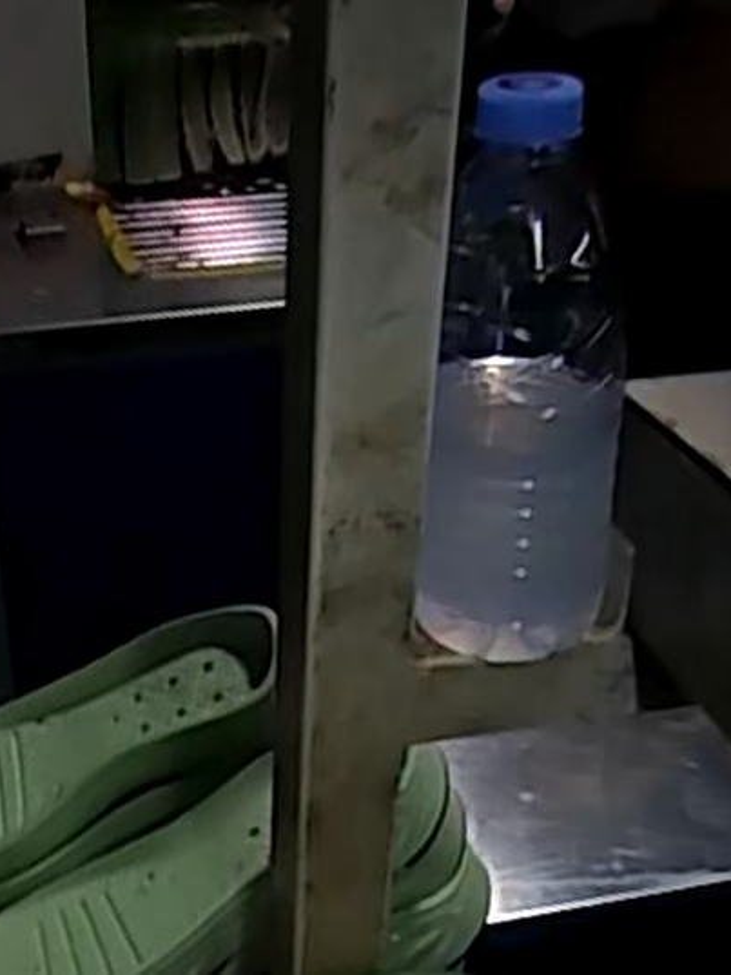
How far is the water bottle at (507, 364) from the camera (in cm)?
45.7
